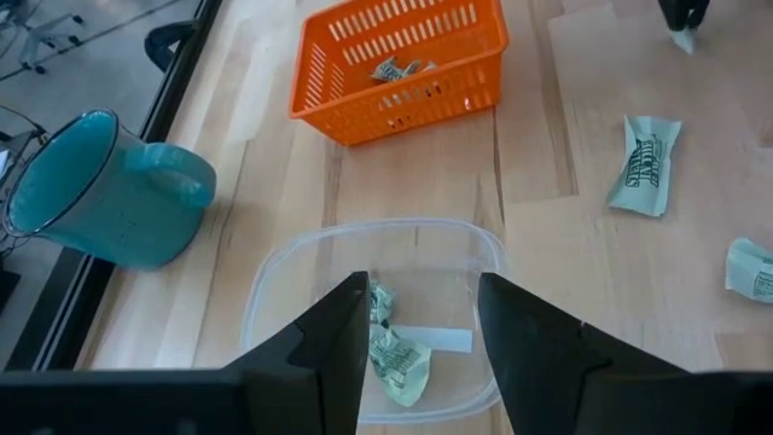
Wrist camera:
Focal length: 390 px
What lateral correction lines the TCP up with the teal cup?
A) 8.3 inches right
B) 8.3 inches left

B)

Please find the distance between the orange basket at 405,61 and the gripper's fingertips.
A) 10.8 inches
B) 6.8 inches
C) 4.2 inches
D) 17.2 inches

A)

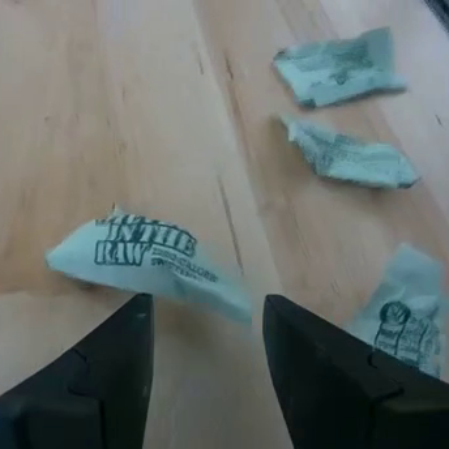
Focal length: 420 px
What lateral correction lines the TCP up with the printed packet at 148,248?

0.6 inches left

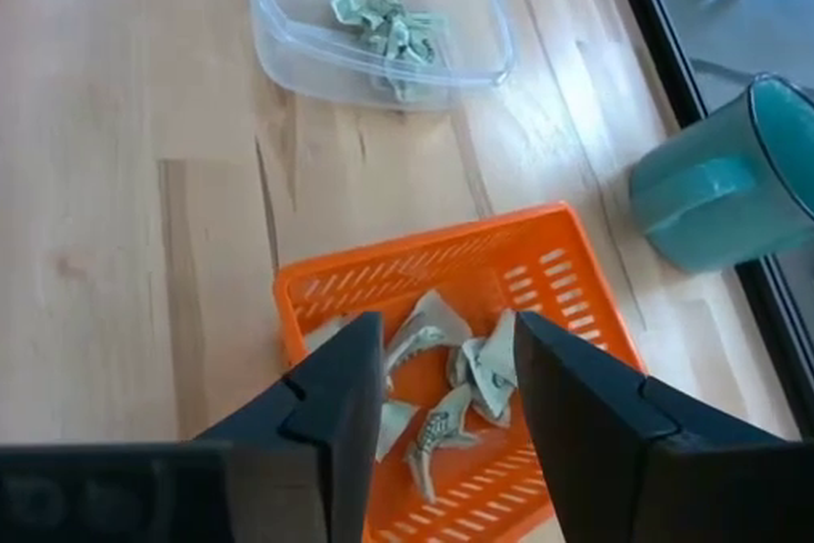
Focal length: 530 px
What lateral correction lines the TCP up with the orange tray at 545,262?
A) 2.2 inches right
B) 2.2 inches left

A)

